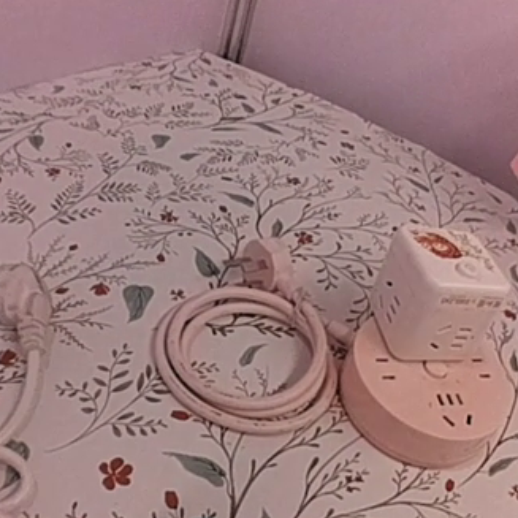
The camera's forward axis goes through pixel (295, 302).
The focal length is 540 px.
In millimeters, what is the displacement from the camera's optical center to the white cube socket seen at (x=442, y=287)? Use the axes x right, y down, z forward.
(74, -7, 265)
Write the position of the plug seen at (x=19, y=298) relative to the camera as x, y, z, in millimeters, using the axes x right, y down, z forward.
(-148, -2, 265)
